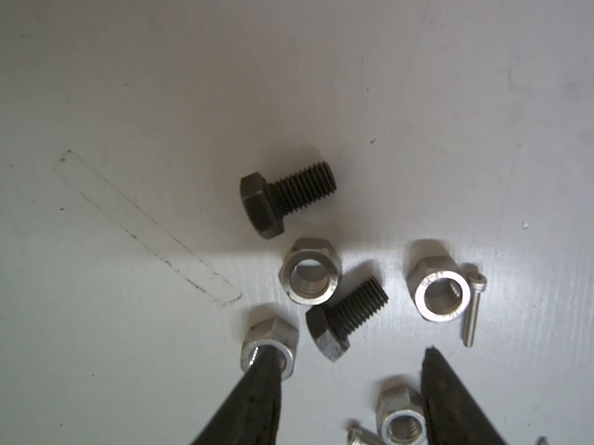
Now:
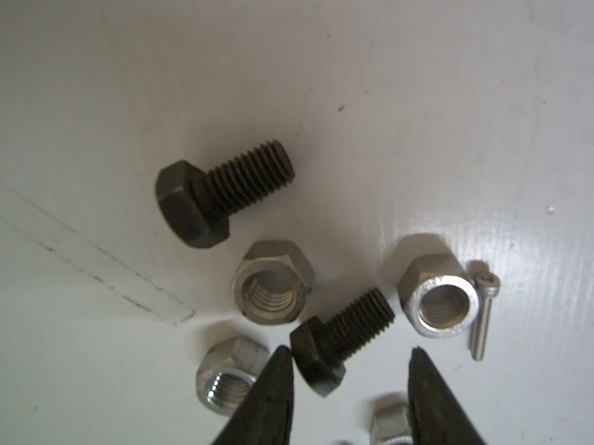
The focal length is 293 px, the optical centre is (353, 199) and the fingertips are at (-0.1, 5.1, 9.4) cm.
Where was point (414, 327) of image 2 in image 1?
[419, 312]
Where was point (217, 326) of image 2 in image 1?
[259, 308]
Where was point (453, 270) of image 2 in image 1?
[451, 267]
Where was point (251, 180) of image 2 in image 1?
[308, 189]
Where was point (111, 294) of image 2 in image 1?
[176, 276]
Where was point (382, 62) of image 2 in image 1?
[404, 111]
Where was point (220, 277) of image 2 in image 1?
[267, 266]
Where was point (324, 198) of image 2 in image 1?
[355, 208]
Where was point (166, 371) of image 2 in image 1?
[214, 343]
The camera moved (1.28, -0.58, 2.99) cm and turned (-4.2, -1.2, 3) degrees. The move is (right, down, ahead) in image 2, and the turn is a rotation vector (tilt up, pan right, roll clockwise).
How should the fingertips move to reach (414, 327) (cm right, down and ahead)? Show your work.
In image 1: (419, 312)
Lens distortion: small
With the camera's turn undone = (419, 312) rotated by (4.2, 1.2, -3) degrees = (429, 285)
Parallax in y = 285 − 327 = -42 px
Pixels from centre = 285 − 199 = 86 px
Depth = (focal length × move down − pixels from centre × move ahead) ÷ parallax = (293 × (-0.58) − 86 × 2.99) ÷ (-42) = (-169.94 − 257.14) ÷ (-42) = -427.08 ÷ (-42) = 10.2 cm
Right of the camera ≈ 2.2 cm
Down from the camera ≈ 4.2 cm
Offset = (right, down, depth) − fingertips = (2.2, 4.2, 10.2) − (-0.1, 5.1, 9.4) = (2.3, -0.9, 0.8) cm
Between the fingers? maybe
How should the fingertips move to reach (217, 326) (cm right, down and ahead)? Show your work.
In image 1: (259, 308)
Lens distortion: small
With the camera's turn undone = (259, 308) rotated by (4.2, 1.2, -3) degrees = (273, 288)
Parallax in x = 273 − 217 = 56 px
Pixels from centre = 273 − 353 = -80 px
Depth = (focal length × move right − pixels from centre × move ahead) ÷ parallax = (293 × 1.28 − (-80) × 2.99) ÷ 56 = (375.04 − (-239.2)) ÷ 56 = 614.24 ÷ 56 = 11.0 cm
Right of the camera ≈ -5.1 cm
Down from the camera ≈ 4.5 cm
Offset = (right, down, depth) − fingertips = (-5.1, 4.5, 11.0) − (-0.1, 5.1, 9.4) = (-5.0, -0.6, 1.6) cm
Between the fingers? no
